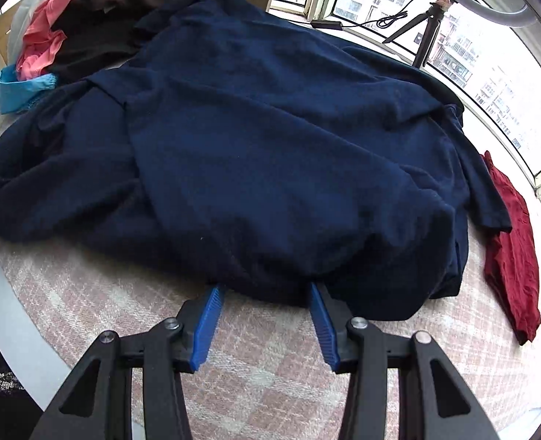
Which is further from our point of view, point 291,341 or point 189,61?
point 189,61

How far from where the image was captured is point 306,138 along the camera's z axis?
139mm

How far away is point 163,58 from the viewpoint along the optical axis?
0.183 m

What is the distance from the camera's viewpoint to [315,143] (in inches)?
5.40

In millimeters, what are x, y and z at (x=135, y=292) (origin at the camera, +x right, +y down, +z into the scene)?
(-80, 44, 113)

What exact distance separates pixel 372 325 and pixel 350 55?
342 millimetres

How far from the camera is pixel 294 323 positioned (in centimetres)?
12.4

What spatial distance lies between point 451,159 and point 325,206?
0.635 feet

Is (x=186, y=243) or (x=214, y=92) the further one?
(x=214, y=92)

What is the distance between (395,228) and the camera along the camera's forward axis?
107 millimetres

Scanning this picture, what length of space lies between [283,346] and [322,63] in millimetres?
278

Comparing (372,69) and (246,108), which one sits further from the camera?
(372,69)

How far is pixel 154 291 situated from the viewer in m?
0.116

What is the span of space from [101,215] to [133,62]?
19.5 centimetres

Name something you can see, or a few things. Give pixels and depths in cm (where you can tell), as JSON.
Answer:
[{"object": "pink checked cloth", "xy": [264, 373], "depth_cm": 10.9}, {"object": "tripod", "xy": [428, 32]}, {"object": "navy shirt", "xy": [282, 152], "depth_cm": 13.5}, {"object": "red garment", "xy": [510, 240]}]

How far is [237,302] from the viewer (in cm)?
12.5

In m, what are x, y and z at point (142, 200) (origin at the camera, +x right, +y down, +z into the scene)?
(-0.072, -0.011, 0.113)

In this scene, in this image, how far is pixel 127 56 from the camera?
20.7cm
